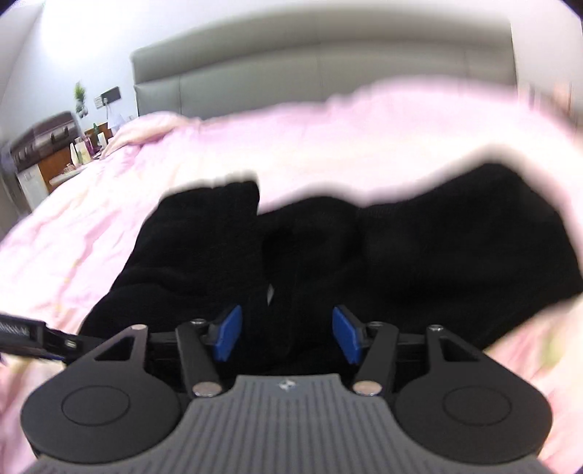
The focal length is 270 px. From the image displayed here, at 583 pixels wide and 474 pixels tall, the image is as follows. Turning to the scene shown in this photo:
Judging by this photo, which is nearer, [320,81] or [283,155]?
[283,155]

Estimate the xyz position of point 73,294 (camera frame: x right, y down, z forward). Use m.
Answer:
(-0.286, 0.067, 0.273)

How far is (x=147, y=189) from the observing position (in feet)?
1.589

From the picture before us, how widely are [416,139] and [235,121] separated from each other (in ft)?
1.817

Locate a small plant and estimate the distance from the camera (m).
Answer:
(79, 93), 1.207 m

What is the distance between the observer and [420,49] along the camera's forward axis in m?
0.768

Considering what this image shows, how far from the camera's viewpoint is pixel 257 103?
98.0 centimetres

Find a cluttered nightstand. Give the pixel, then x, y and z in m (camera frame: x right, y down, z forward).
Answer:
(69, 164), at (-1.435, -0.530, 1.291)

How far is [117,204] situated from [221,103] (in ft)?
2.485

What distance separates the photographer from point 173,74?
3.379 feet

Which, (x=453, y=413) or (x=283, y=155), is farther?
(x=283, y=155)

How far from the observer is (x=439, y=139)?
46.7cm

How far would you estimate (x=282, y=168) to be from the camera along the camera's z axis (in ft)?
1.509

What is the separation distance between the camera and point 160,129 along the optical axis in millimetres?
797

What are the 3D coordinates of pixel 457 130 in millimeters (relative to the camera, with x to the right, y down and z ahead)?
(386, -259, 484)

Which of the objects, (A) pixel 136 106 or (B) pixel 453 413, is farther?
(A) pixel 136 106

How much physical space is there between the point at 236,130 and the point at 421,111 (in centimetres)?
51.2

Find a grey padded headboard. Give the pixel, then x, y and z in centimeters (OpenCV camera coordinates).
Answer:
(328, 76), at (15.8, -64.9, 88.9)

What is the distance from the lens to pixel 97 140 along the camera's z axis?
52.04 inches

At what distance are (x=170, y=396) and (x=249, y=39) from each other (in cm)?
125.2
